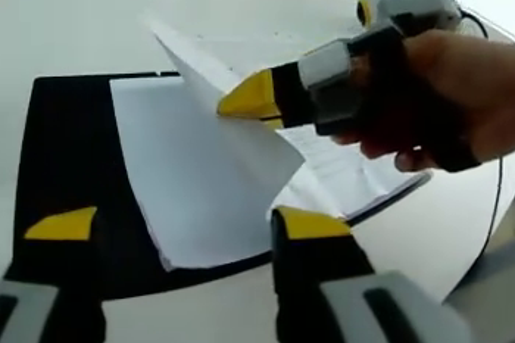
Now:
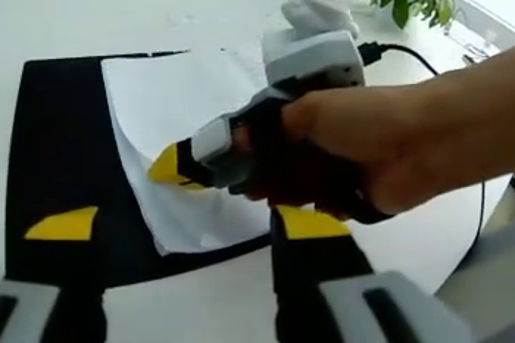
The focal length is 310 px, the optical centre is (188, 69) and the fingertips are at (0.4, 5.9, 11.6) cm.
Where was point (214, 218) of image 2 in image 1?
[218, 235]
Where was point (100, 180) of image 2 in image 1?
[108, 197]
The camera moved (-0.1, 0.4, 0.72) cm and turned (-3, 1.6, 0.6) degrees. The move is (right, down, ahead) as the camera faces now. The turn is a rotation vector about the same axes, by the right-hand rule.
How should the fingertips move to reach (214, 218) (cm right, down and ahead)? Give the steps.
Same point in image 1: (218, 235)
Lens distortion: too large to triangulate
Estimated depth ≈ 23.5 cm
Right of the camera ≈ 2.2 cm
Down from the camera ≈ 12.4 cm
Offset = (right, down, depth) − fingertips = (2.2, 12.4, 23.5) − (0.4, 5.9, 11.6) = (1.8, 6.5, 11.9) cm
Between the fingers? no
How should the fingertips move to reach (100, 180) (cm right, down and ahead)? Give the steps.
Same point in image 1: (108, 197)
Lens distortion: too large to triangulate
Estimated depth ≈ 25.7 cm
Right of the camera ≈ -7.8 cm
Down from the camera ≈ 9.9 cm
Offset = (right, down, depth) − fingertips = (-7.8, 9.9, 25.7) − (0.4, 5.9, 11.6) = (-8.2, 4.0, 14.1) cm
Between the fingers? no
